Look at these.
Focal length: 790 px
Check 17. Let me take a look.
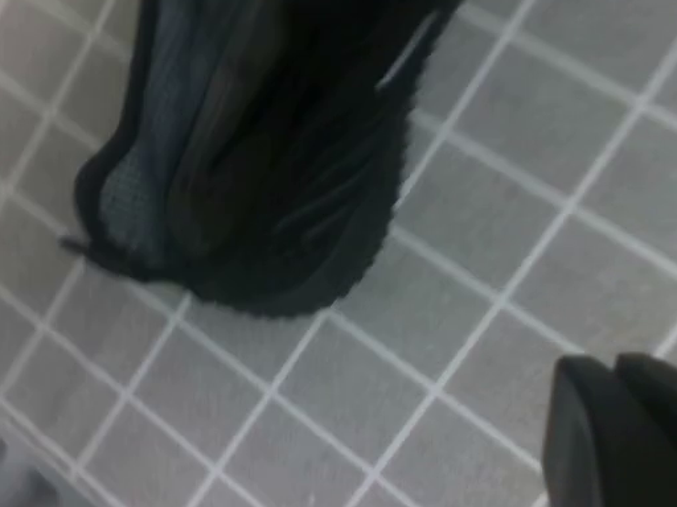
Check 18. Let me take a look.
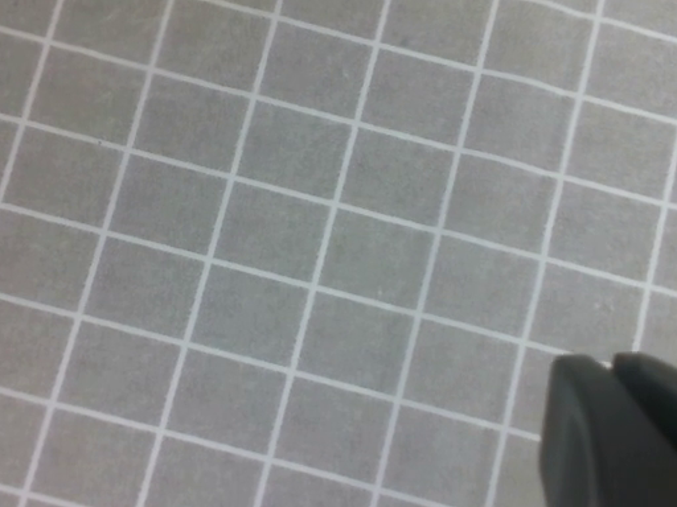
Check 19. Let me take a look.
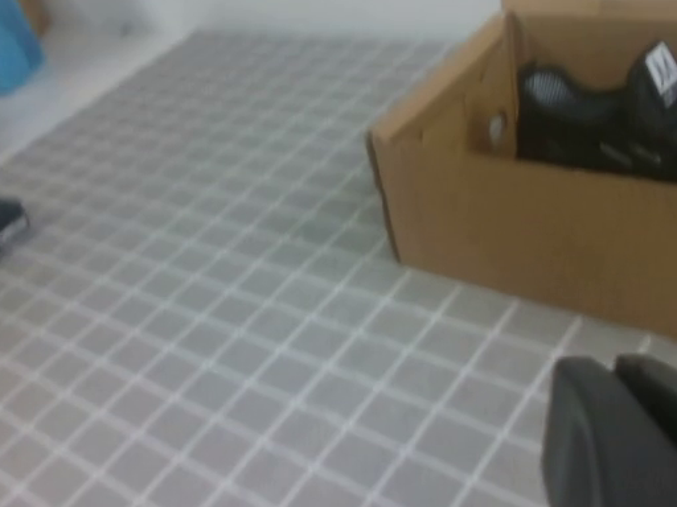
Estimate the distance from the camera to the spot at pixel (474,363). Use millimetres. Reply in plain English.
The spot at pixel (474,363) lies at roughly 562 mm from the camera.
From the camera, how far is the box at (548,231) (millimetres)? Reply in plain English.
The scene depth at the box at (548,231) is 551 mm.
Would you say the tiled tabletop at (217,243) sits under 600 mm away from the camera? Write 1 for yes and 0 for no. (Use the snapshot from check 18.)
1
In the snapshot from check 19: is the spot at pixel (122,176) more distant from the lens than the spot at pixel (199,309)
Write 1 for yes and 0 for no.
1
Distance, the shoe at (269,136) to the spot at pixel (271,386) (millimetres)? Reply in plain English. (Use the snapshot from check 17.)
distance from the shoe at (269,136) to the spot at pixel (271,386) is roughly 93 mm
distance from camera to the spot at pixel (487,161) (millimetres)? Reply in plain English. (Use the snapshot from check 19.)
The distance between the camera and the spot at pixel (487,161) comes out to 545 mm.
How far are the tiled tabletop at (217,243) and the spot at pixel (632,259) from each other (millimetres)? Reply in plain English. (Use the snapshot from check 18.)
From the tiled tabletop at (217,243) to the spot at pixel (632,259) it is 187 mm.
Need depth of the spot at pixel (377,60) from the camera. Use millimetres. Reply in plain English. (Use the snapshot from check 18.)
The scene depth at the spot at pixel (377,60) is 372 mm.
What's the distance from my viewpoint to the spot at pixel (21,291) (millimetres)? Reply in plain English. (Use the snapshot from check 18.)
The depth of the spot at pixel (21,291) is 342 mm.
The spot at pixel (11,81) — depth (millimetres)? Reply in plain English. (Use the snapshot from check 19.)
Along the camera's viewing axis, the spot at pixel (11,81) is 1218 mm out.
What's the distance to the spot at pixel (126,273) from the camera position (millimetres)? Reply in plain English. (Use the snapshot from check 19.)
By my estimate, the spot at pixel (126,273) is 748 mm from the camera.
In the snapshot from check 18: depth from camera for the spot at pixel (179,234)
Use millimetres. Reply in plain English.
The distance between the lens and the spot at pixel (179,234) is 352 mm.
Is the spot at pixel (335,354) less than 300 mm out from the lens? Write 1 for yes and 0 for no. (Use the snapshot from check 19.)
0
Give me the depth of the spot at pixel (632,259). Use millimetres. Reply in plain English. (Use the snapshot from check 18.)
The spot at pixel (632,259) sits 367 mm from the camera.
